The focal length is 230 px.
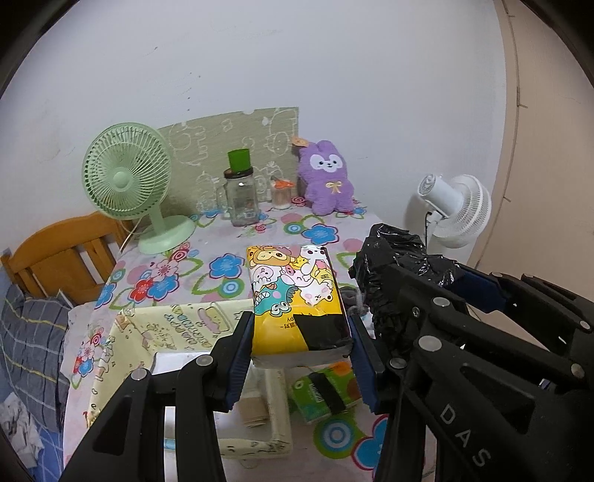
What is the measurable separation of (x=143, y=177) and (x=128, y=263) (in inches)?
9.38

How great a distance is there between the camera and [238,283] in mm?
397

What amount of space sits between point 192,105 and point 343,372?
2.222ft

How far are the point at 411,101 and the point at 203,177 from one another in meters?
0.733

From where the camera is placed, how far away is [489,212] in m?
0.554

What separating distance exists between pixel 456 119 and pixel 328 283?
3.301 ft

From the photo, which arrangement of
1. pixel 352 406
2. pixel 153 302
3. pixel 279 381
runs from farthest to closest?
pixel 153 302, pixel 352 406, pixel 279 381

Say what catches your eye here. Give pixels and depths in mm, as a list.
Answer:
- yellow cartoon-printed tissue pack [293, 293]: 113 mm
- pale yellow fabric box [149, 330]: 233 mm
- green tissue pack [327, 393]: 217 mm

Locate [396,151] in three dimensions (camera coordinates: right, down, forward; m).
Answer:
(0.341, -0.379, 0.688)

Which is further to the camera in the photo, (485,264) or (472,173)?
(485,264)

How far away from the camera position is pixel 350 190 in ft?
1.952

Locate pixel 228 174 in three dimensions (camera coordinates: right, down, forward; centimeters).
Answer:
(-16.2, -19.6, 48.4)

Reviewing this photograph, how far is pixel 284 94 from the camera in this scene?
1.676 feet

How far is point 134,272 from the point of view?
428mm

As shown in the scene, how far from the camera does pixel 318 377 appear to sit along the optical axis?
23.2 cm

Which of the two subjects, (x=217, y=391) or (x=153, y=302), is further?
(x=153, y=302)

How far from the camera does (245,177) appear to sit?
0.496 metres

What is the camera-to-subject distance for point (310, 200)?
593 millimetres
